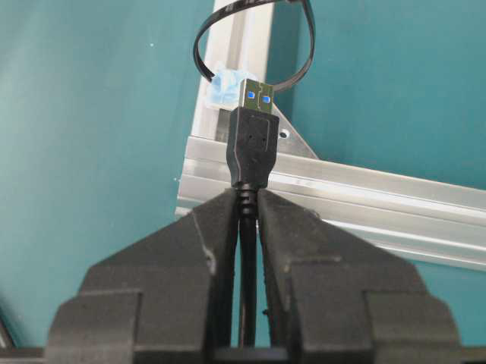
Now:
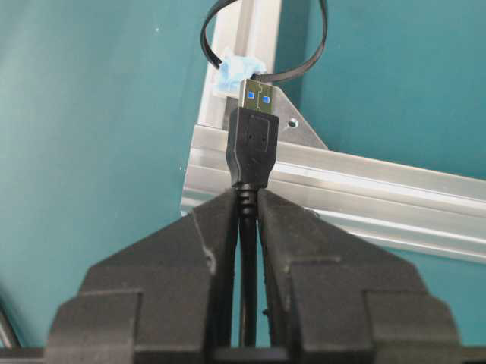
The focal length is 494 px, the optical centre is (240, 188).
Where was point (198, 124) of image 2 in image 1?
[192, 136]
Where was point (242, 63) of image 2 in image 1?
[234, 76]
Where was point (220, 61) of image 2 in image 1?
[213, 75]
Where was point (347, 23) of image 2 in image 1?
[336, 38]
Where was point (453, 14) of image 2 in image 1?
[439, 29]
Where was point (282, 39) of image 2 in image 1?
[273, 54]
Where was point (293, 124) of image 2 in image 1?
[284, 135]
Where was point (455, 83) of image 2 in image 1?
[443, 95]
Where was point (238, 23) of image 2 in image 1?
[229, 37]
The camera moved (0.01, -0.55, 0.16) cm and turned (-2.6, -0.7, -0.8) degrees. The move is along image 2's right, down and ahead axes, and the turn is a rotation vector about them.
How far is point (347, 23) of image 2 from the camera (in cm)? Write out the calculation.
In image 1: (336, 38)
Lens distortion: small
Without the rotation = (336, 38) rotated by (2.6, 0.7, 0.8) degrees = (346, 14)
Disparity in y = 14 - 23 = -9 px, too small to triangulate
Depth ~ 28.0 cm
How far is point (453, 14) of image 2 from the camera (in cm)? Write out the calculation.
In image 1: (439, 29)
Lens distortion: small
Without the rotation = (439, 29) rotated by (2.6, 0.7, 0.8) degrees = (452, 6)
Disparity in y = 6 - 14 = -8 px, too small to triangulate
Depth ~ 29.7 cm
